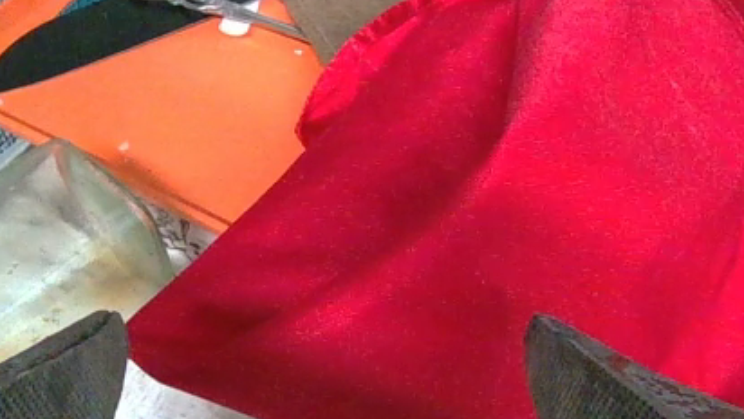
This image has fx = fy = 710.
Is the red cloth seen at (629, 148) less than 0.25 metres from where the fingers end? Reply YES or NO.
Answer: YES.
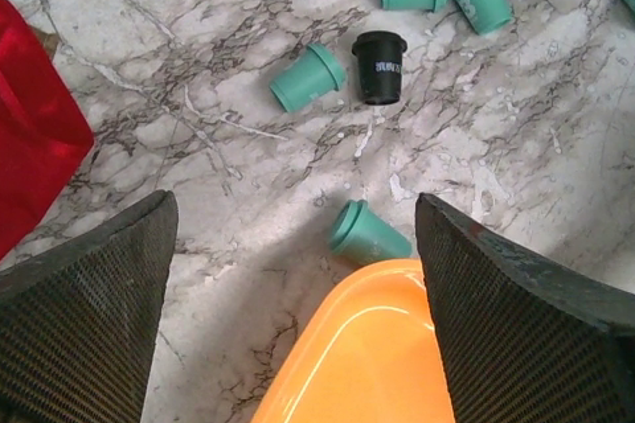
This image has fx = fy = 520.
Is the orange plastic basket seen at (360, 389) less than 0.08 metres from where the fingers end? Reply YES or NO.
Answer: NO.
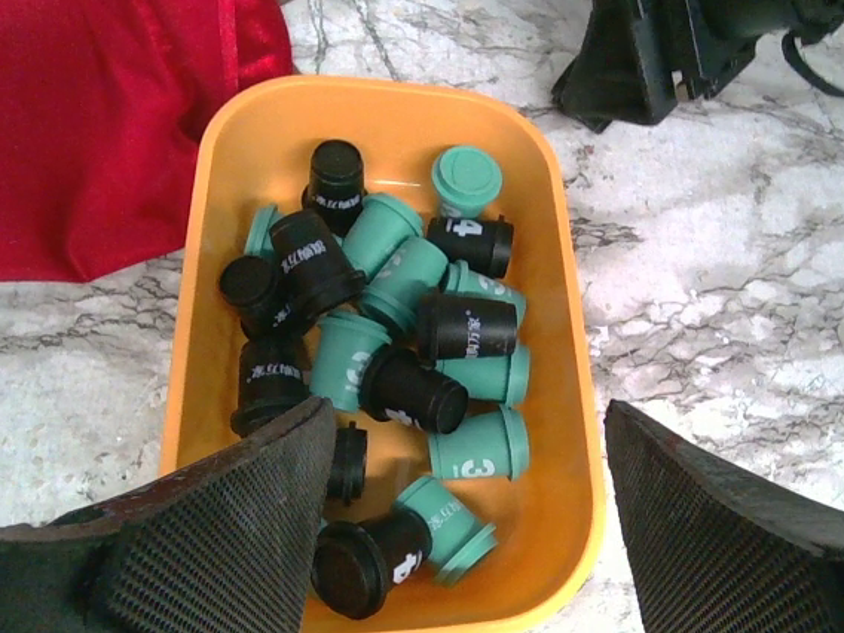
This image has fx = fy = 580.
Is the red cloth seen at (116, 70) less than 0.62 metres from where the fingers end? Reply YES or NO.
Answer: YES.
